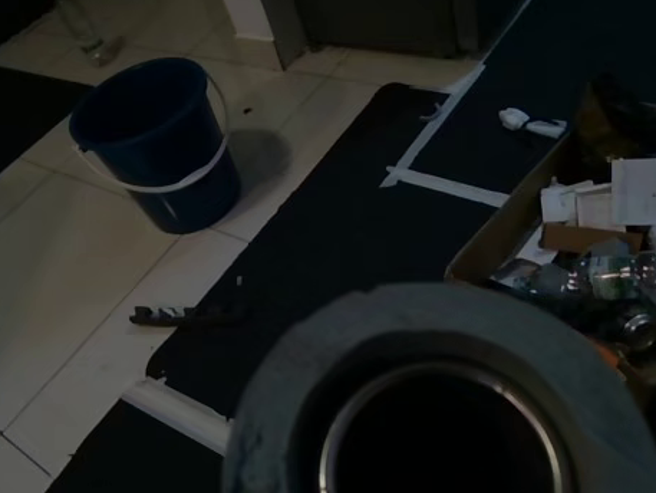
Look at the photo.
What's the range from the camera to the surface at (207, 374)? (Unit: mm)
It's about 1013 mm away.
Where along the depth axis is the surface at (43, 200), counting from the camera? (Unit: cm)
About 150.2 cm.
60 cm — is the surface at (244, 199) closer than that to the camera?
Nope
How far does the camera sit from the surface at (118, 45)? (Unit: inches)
It's about 78.5 in away.
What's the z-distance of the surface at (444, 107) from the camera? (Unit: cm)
Roughly 134.1 cm from the viewpoint.
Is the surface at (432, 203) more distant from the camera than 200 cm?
Nope
